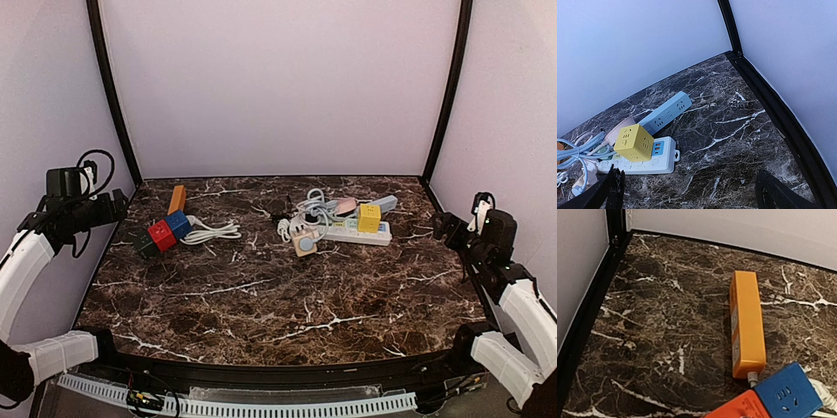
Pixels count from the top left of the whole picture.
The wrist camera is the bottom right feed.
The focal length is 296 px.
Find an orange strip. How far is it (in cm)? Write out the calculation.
Position in the image: (746, 322)
Edges: (730, 329), (763, 327)
Size in the image = √((763 - 730)² + (329 - 327)²) = 33 px
True size ≈ 4.5 cm
Distance from the camera = focal length × true size / size in the image = 296 × 4.5 / 33 = 40.4 cm
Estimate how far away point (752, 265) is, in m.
0.51
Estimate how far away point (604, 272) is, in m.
0.50
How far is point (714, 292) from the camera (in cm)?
45.9
